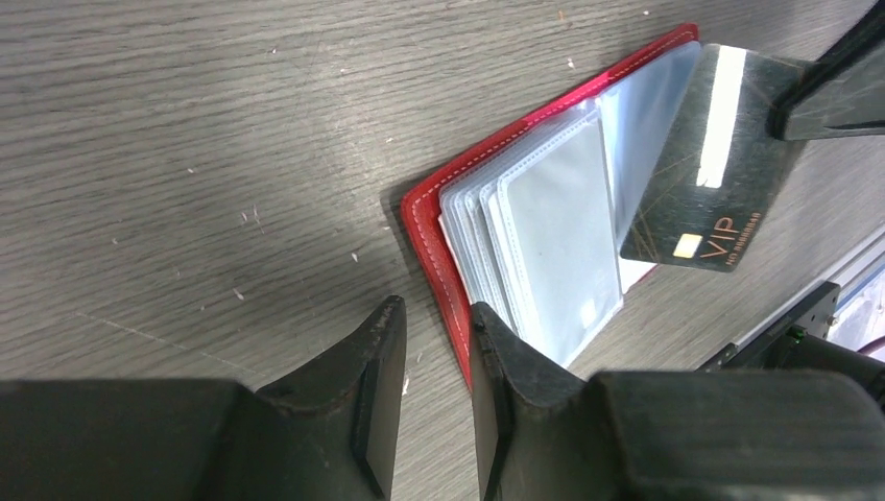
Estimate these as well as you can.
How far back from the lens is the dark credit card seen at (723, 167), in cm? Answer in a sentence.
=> The camera is separated from the dark credit card seen at (723, 167) by 17.1 cm.
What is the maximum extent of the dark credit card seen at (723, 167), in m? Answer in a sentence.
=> In the real world, the longest dimension of the dark credit card seen at (723, 167) is about 0.083 m.
